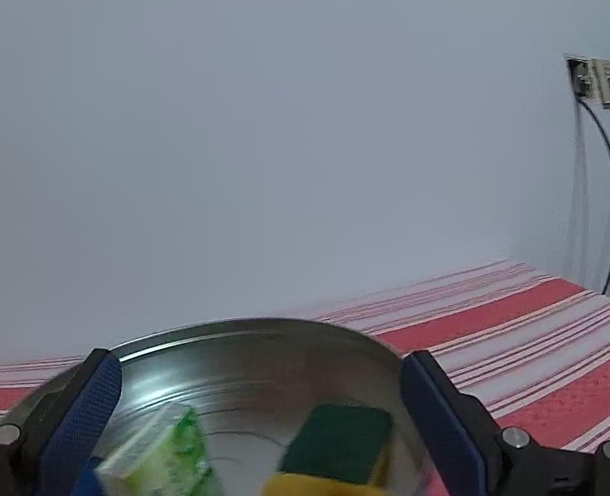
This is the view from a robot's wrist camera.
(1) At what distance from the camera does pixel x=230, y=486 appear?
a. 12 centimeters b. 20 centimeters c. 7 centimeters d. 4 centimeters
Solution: b.
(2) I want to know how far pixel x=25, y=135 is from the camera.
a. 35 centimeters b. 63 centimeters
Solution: a.
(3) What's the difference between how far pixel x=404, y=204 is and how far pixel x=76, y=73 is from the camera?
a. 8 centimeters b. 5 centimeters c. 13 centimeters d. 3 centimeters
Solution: c.
